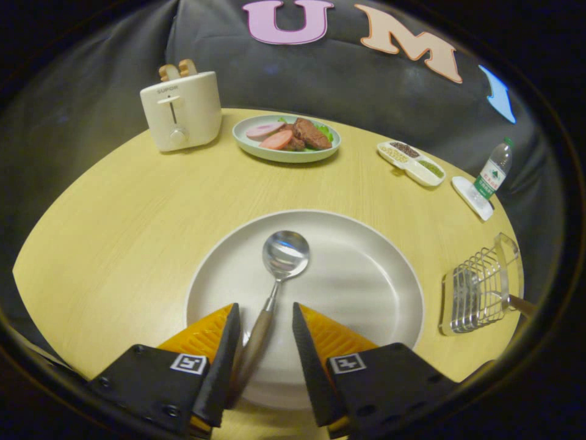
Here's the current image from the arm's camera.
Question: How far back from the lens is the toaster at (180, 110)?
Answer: 26.3 centimeters.

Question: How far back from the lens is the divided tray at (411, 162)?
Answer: 37.2 centimeters.

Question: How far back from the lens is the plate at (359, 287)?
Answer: 18.4 centimeters.

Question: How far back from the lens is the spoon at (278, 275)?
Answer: 17.6 centimeters.

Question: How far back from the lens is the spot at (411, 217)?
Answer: 27.9 centimeters.

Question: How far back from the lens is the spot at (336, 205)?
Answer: 27.4 centimeters.

